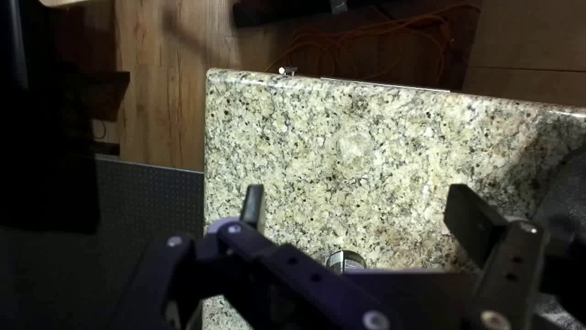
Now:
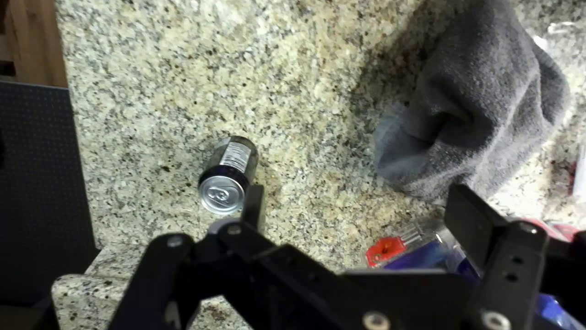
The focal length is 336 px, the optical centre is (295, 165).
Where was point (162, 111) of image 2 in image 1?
[281, 225]
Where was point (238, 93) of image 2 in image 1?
[352, 212]
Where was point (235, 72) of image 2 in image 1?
[351, 195]
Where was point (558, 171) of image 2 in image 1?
out of view
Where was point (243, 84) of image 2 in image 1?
[357, 205]
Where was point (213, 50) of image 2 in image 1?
[333, 176]
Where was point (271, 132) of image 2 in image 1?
[379, 247]
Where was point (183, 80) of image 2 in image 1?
[303, 200]
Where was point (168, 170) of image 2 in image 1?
hidden
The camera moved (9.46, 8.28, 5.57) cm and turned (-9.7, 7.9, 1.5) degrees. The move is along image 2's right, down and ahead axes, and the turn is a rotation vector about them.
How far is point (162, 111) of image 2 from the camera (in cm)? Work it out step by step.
Match in image 1: (281, 225)
Lens distortion: small
Corrected for the turn = (281, 225) rotated by (9.7, -7.9, -1.5) degrees = (235, 169)
Parallax in x = 235 - 162 = 73 px
Pixels from centre = 235 - 295 = -60 px
Depth = (focal length × move right - pixels from centre × move ahead) / parallax = (336 × 9.46 - (-60) × 5.57) / 73 = (3178.56 - (-334.2)) / 73 = 3512.76 / 73 = 48.1 cm
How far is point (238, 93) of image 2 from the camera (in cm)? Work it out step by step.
Match in image 1: (352, 212)
Lens distortion: small
Corrected for the turn = (352, 212) rotated by (9.7, -7.9, -1.5) degrees = (305, 154)
Parallax in x = 305 - 238 = 67 px
Pixels from centre = 305 - 295 = 10 px
Depth = (focal length × move right - pixels from centre × move ahead) / parallax = (336 × 9.46 - 10 × 5.57) / 67 = (3178.56 - 55.7) / 67 = 3122.86 / 67 = 46.6 cm
